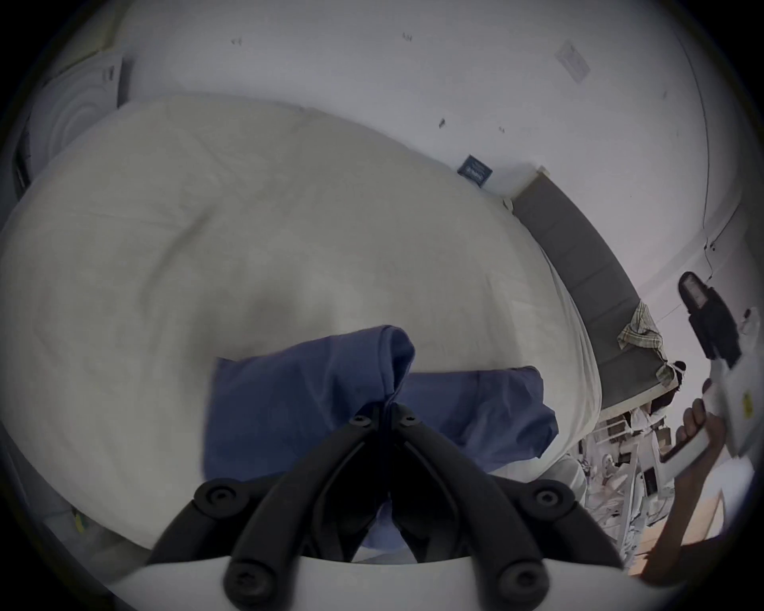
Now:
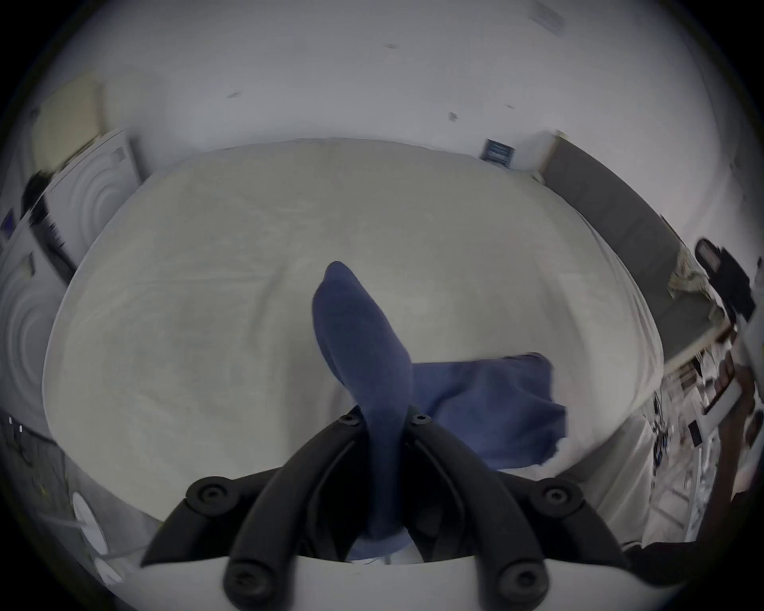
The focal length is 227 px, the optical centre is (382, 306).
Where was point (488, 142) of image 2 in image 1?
[470, 158]
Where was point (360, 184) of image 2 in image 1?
[324, 157]
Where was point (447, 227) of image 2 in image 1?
[403, 222]
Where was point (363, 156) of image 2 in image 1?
[338, 134]
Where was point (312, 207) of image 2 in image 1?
[263, 165]
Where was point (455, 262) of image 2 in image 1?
[402, 260]
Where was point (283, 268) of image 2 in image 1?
[204, 220]
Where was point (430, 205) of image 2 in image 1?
[391, 196]
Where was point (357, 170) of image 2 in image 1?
[326, 144]
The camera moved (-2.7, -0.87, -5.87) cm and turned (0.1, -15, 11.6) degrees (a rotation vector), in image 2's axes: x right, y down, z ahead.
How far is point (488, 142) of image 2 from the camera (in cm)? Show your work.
Same point in image 1: (470, 158)
Lens distortion: too large to triangulate
Estimated depth: about 87.7 cm
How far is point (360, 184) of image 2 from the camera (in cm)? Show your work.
Same point in image 1: (324, 157)
Lens distortion: too large to triangulate
Estimated depth: about 53.1 cm
